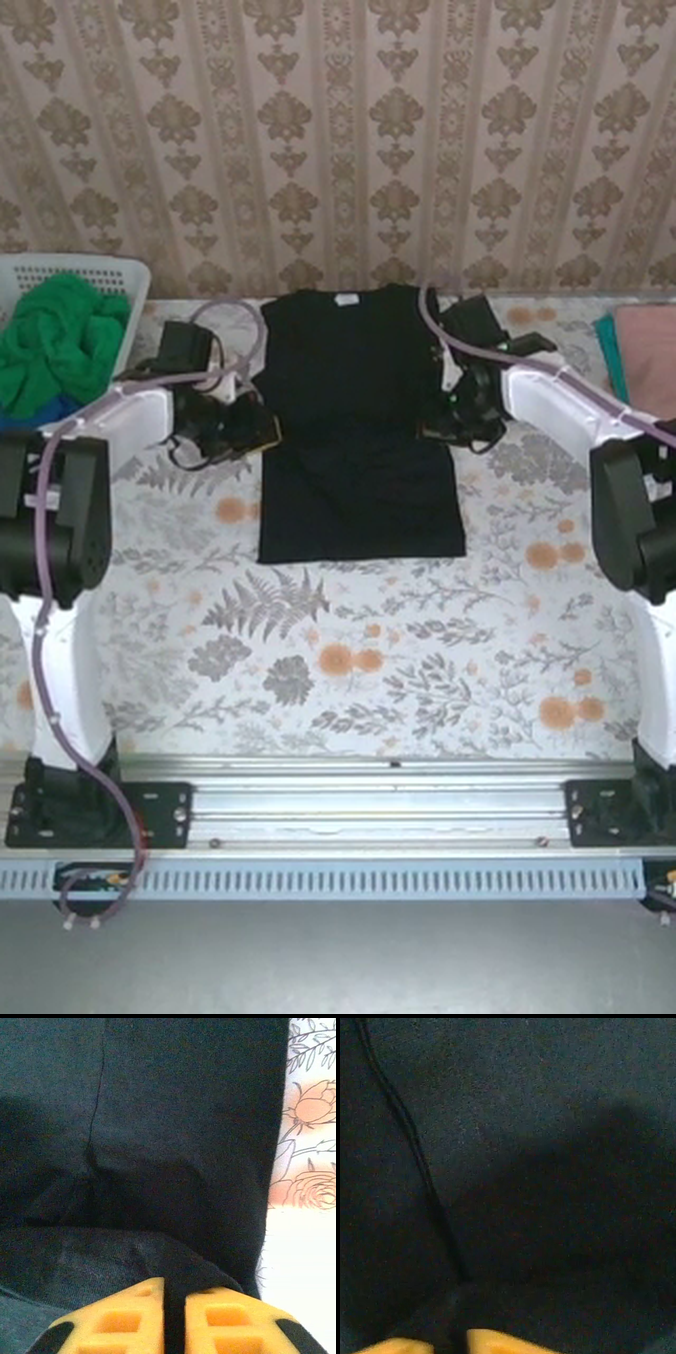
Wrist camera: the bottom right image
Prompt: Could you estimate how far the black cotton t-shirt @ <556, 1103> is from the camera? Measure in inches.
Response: Approx. 6 inches.

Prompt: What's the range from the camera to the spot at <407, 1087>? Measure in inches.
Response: Approx. 4 inches.

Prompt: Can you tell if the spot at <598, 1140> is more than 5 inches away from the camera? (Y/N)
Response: Y.

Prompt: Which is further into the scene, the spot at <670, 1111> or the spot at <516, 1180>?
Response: The spot at <670, 1111>.

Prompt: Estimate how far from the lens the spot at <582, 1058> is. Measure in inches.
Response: Approx. 6 inches.

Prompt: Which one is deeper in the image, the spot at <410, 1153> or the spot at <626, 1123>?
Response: The spot at <626, 1123>.

